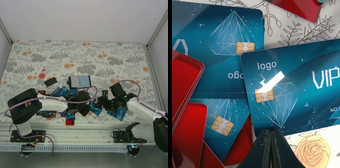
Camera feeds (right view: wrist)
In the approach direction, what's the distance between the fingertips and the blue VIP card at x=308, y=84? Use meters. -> 0.018 meters
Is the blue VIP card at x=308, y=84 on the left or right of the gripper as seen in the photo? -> right
